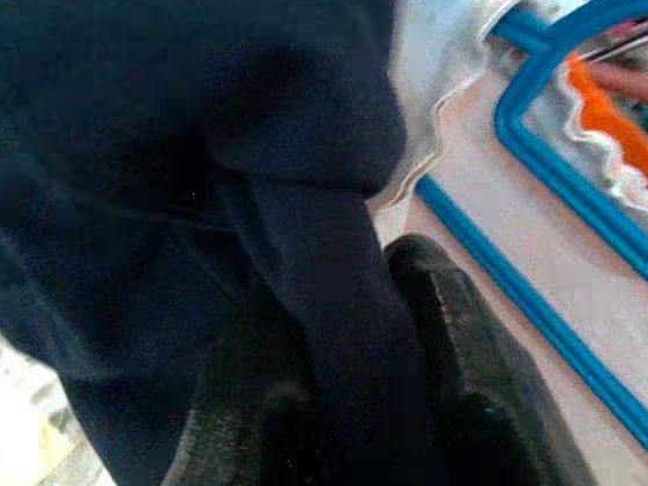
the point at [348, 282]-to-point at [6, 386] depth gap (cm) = 68.2
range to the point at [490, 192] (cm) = 16.9
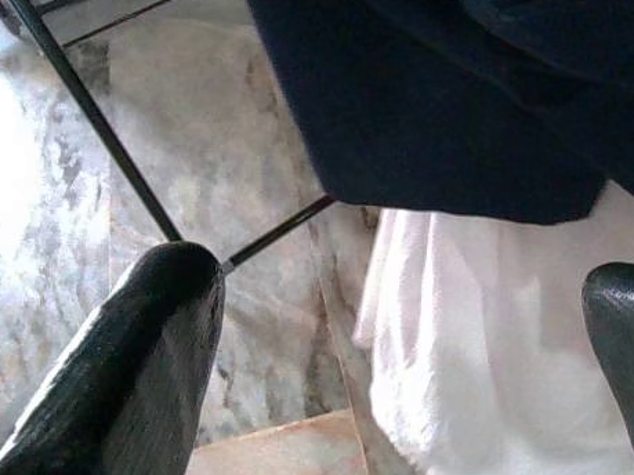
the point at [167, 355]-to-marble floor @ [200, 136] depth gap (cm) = 92.6
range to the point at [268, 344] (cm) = 79.0
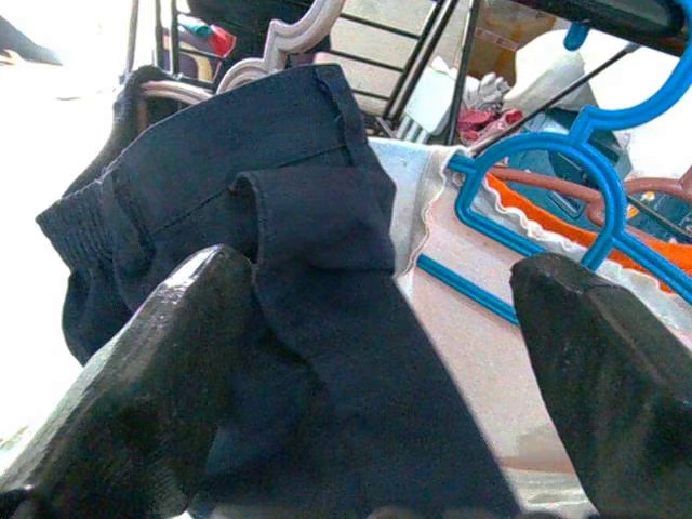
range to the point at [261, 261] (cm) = 12.8
